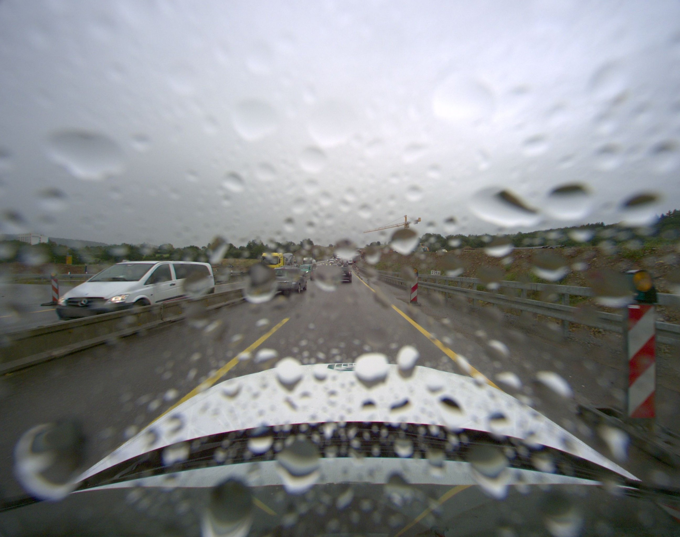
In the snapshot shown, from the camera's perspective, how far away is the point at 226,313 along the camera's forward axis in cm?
896

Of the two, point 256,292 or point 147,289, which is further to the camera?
point 256,292

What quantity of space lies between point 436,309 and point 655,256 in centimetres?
957

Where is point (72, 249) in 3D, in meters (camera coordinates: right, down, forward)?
(-12.91, -0.81, 12.06)

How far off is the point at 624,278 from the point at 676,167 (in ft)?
39.5

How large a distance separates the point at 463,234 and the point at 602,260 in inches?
256

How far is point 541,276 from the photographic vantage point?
47.1ft

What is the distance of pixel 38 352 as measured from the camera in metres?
4.14

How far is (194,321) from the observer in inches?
322

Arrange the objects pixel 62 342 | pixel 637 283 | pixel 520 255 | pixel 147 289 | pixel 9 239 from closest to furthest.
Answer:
pixel 62 342 → pixel 147 289 → pixel 637 283 → pixel 520 255 → pixel 9 239

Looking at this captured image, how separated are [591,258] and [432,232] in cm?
980

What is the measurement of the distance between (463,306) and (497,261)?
14007 mm

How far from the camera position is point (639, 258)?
11.1m

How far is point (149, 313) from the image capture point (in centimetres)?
657

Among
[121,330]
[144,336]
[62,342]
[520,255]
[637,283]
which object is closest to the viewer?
[62,342]

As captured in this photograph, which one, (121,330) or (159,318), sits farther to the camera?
(159,318)

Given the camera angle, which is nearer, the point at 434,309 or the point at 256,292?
the point at 434,309

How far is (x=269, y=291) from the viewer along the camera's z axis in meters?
14.1

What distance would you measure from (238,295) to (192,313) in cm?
383

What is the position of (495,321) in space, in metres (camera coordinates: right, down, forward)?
(4.35, 1.54, 7.32)

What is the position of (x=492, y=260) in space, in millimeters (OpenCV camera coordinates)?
(12829, -560, 22099)

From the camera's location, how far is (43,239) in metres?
11.4

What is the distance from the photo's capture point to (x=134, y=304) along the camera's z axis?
7421 millimetres
